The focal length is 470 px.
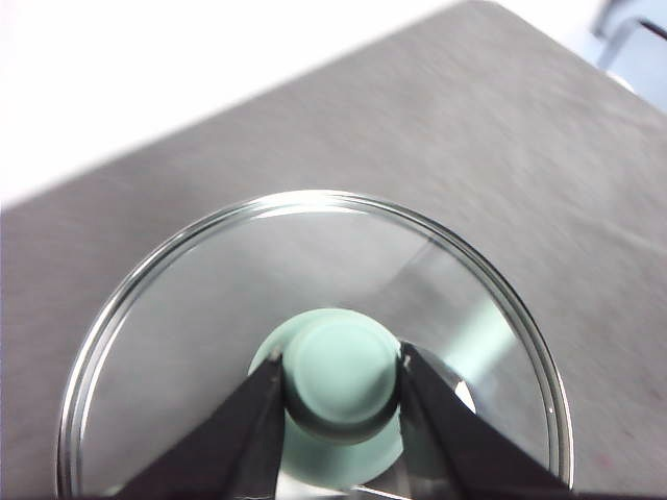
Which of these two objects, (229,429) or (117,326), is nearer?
(229,429)

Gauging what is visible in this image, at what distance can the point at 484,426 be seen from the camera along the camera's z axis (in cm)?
8.3

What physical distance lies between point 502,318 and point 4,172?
0.472 metres

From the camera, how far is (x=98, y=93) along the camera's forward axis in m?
0.447

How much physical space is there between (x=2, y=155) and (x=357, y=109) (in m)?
0.376

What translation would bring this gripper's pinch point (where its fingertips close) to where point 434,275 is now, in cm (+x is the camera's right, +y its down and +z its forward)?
(3.3, -2.0, 5.0)

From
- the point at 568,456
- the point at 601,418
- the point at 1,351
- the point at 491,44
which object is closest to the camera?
the point at 568,456

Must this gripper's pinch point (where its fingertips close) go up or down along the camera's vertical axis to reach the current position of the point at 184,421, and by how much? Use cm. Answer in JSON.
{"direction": "down", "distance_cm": 3.2}

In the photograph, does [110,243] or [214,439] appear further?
[110,243]

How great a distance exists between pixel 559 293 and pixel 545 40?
1.443 feet

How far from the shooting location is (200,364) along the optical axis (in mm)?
165

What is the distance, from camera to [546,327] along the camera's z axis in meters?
0.461

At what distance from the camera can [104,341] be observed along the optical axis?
0.482 feet

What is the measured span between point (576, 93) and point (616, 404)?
433 millimetres

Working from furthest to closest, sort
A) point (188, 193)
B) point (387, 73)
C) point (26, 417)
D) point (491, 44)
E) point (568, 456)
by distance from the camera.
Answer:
point (491, 44) > point (387, 73) > point (188, 193) > point (26, 417) > point (568, 456)

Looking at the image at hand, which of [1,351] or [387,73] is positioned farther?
[387,73]

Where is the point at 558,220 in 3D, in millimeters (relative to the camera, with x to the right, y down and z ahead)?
(243, -34, 533)

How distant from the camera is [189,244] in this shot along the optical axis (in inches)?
6.45

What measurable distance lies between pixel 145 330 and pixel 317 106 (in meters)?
0.476

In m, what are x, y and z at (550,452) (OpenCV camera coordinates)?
(0.066, 0.064, 0.149)

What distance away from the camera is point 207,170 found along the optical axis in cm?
51.3

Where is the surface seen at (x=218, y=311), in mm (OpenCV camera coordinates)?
(-43, 22, 166)

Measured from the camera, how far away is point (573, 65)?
0.693 metres

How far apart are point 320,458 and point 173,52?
46.0cm

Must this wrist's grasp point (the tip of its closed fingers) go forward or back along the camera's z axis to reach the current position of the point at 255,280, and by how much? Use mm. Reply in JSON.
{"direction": "forward", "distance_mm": 50}

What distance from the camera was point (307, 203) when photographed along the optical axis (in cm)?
17.6

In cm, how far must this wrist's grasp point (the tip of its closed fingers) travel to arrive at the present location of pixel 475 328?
6.1
